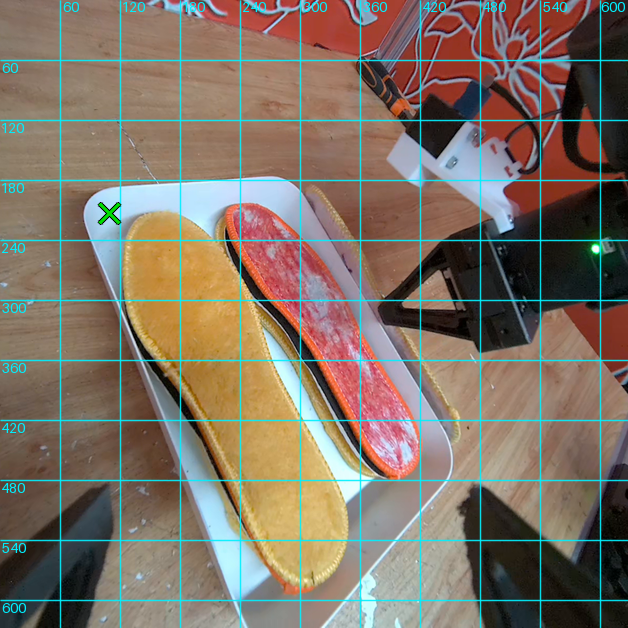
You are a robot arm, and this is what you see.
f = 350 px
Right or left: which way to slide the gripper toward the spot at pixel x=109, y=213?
Left
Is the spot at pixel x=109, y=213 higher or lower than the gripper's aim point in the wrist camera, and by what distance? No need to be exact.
31 mm up
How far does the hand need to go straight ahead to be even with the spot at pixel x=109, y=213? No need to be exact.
178 mm
